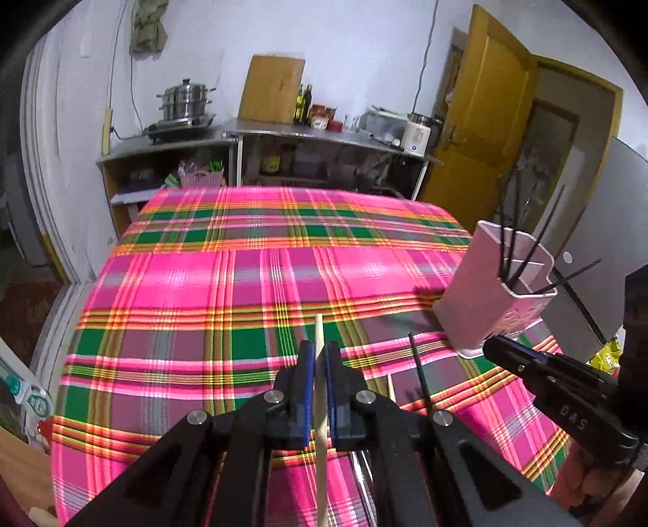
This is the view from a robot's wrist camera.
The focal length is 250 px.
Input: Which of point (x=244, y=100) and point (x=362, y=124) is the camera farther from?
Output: Point (x=362, y=124)
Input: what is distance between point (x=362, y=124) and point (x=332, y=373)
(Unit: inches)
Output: 66.3 in
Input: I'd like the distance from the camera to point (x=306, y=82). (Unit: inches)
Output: 44.7 in
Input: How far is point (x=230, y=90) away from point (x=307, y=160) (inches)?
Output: 26.8 in
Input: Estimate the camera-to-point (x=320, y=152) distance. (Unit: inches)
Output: 55.0 in
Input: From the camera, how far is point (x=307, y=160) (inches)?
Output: 55.3 in
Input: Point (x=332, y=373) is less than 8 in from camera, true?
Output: Yes
